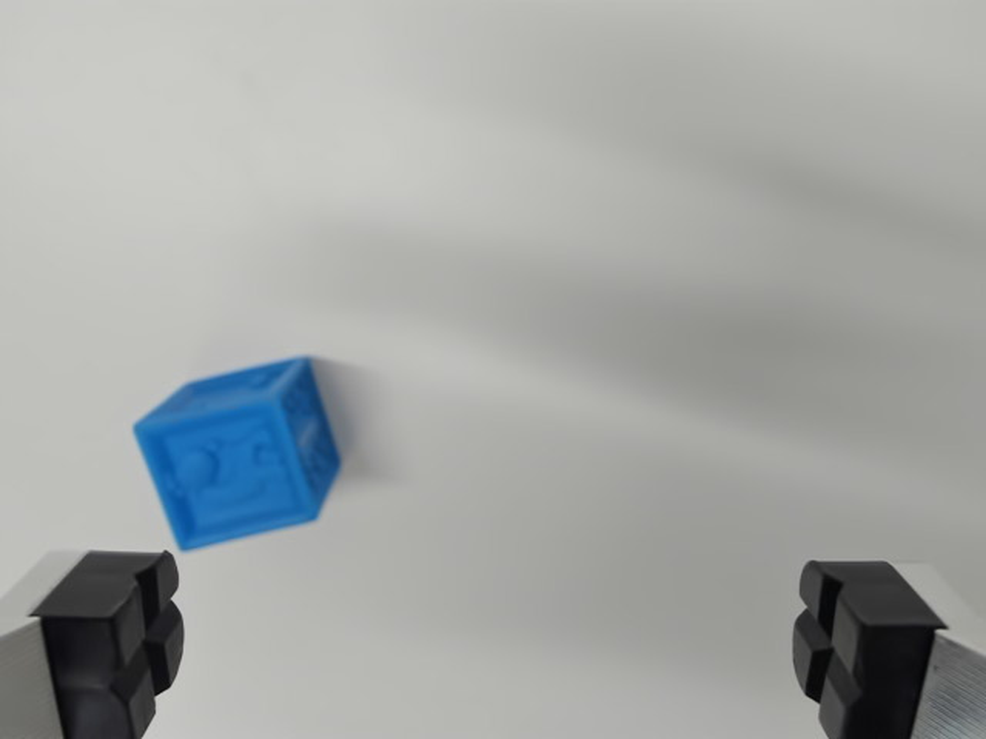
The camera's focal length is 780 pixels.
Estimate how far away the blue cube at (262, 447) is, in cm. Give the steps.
True size ≈ 7.1 cm
Endpoints: (152, 475), (330, 431)
Apparent size = √((330 − 152)² + (475 − 431)²) = 183 px
Distance from the camera = focal length × true size / apparent size = 780 × 7.1 / 183 = 30.3 cm
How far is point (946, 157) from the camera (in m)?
0.31
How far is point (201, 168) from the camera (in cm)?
30.8
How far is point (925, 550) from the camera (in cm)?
36.4
